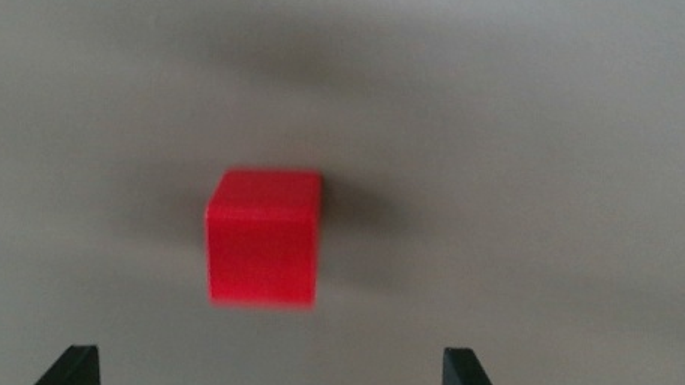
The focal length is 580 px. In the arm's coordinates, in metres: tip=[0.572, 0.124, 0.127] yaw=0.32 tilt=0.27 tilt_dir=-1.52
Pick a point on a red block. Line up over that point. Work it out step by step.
Red block: pixel (263, 212)
Where the gripper would land: (299, 217)
Gap right in the picture ≈ -0.015 m
Gap up in the picture ≈ 0.002 m
Picture right, in the arm's axes = (cos(yaw), sin(yaw)) = (cos(0.32), sin(0.32)) = (0.949, 0.315)
Picture up, in the arm's axes = (-sin(yaw), cos(yaw)) = (-0.315, 0.949)
Move = gap right · picture right + gap up · picture up = -0.015 · (0.949, 0.315) + 0.002 · (-0.315, 0.949) = (-0.015, -0.003) m
Target = tip + move = (0.572, 0.124) + (-0.015, -0.003) = (0.557, 0.121) m
Distance to move = √((-0.015)² + (-0.003)²) = 0.015 m
Lined up already (within 0.02 m)? 0.015 < 0.02, so yes
